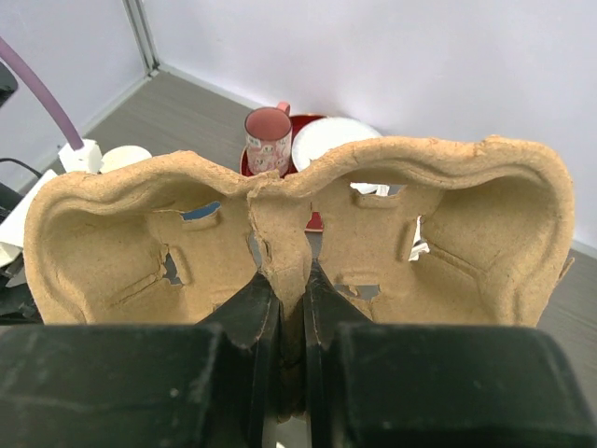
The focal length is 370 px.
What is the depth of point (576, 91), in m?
0.551
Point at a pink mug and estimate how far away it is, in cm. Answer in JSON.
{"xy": [268, 125], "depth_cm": 66.6}
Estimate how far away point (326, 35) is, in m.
0.672
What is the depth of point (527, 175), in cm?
10.0
